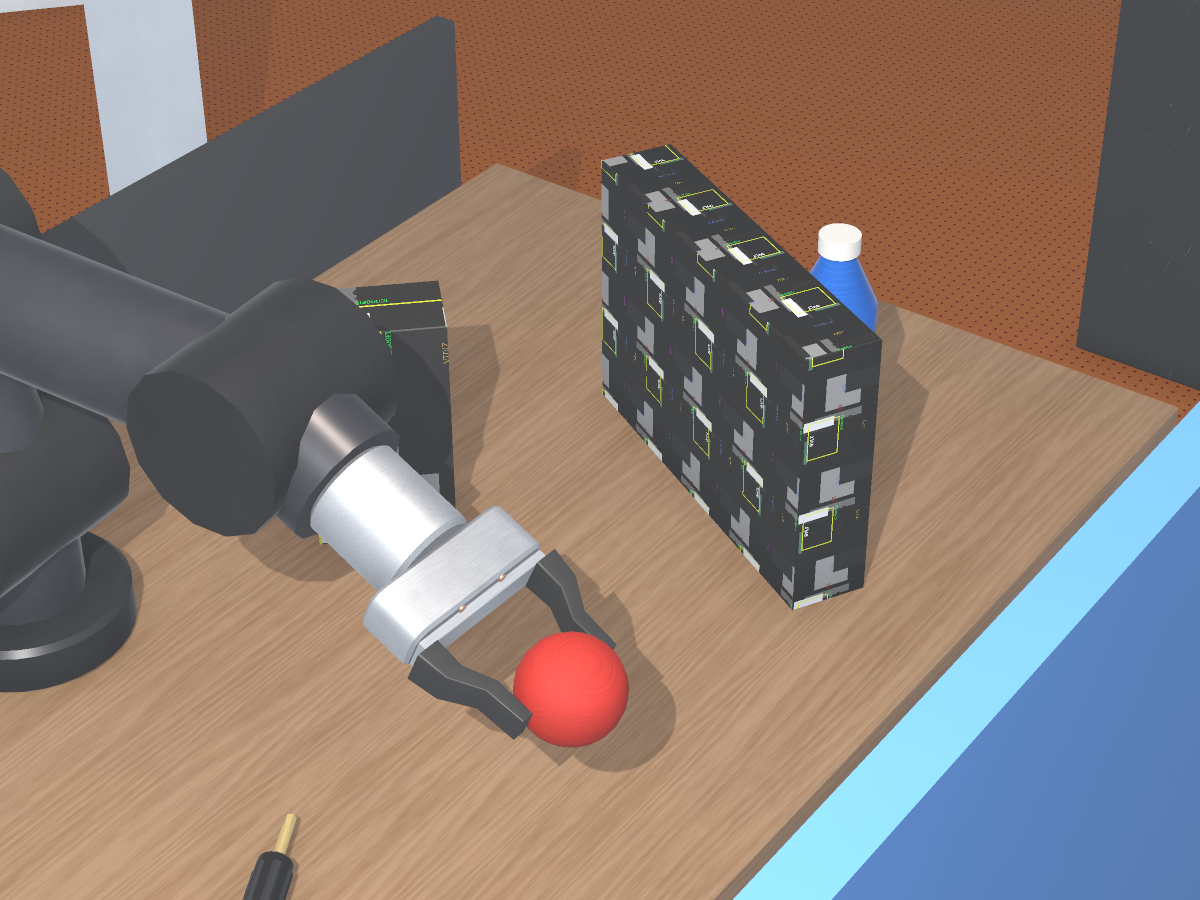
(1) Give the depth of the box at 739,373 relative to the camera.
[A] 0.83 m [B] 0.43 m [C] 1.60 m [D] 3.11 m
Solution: [C] 1.60 m
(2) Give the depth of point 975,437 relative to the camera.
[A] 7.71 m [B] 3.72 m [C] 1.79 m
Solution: [C] 1.79 m
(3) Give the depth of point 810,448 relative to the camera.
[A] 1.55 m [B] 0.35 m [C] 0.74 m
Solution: [A] 1.55 m
